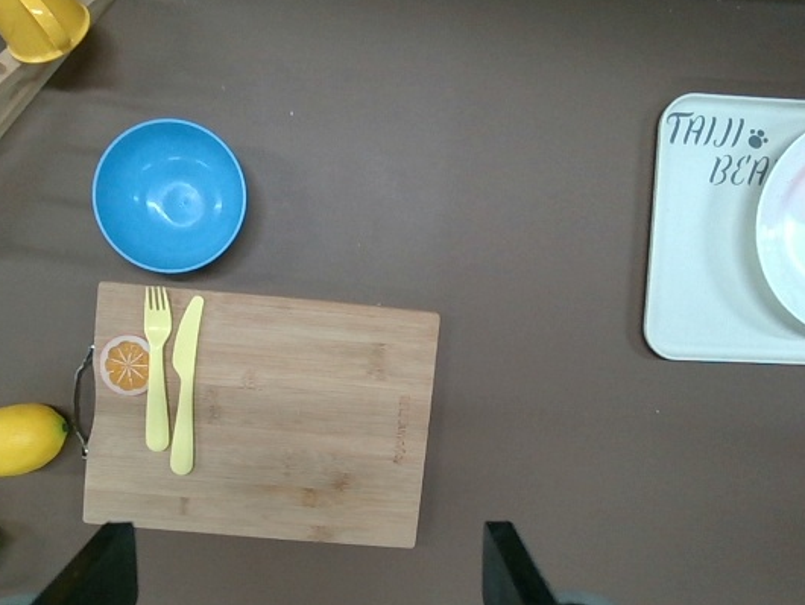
[request] Estimate the gripper-frame move that brings the fingertips to the yellow fork at (155, 297).
(A) 6.8 inches to the left, 1.6 inches up and 15.7 inches forward (B) 6.8 inches to the right, 1.6 inches up and 15.7 inches forward (C) 6.8 inches to the right, 1.6 inches down and 15.7 inches forward (D) 6.8 inches to the left, 1.6 inches down and 15.7 inches forward
[reply] A
[request] With 8 inches more along my pointing direction, would I still be short of the orange at (125, 351)?
(A) Yes (B) No
[reply] A
[request] remaining fingertip advance to the cutting board at (315, 388)?
(A) 10.2 inches (B) 16.1 inches
[reply] B
